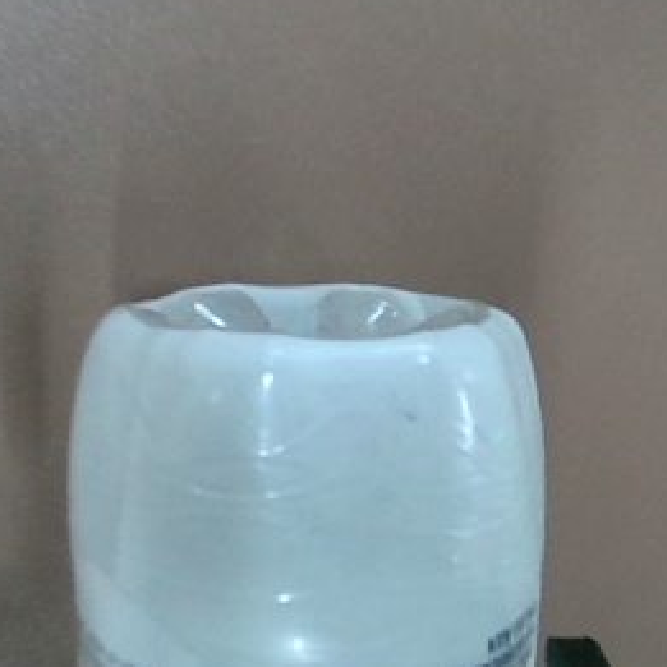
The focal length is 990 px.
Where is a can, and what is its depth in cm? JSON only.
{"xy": [310, 553], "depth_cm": 12.9}
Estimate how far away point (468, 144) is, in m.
0.193
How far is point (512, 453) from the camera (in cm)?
14.0
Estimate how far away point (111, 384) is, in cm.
14.1
